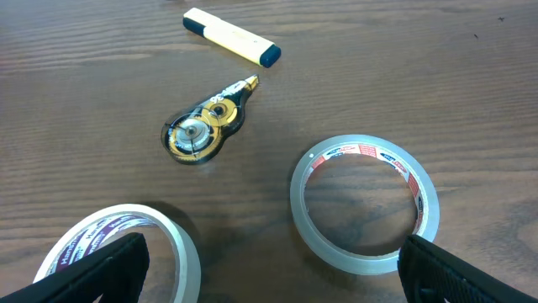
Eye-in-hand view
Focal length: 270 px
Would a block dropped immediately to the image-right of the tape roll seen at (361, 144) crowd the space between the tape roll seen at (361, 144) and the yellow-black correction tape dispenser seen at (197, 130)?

No.

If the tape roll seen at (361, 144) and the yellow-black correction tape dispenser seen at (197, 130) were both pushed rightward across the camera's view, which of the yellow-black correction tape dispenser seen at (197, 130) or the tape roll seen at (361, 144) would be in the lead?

The tape roll.

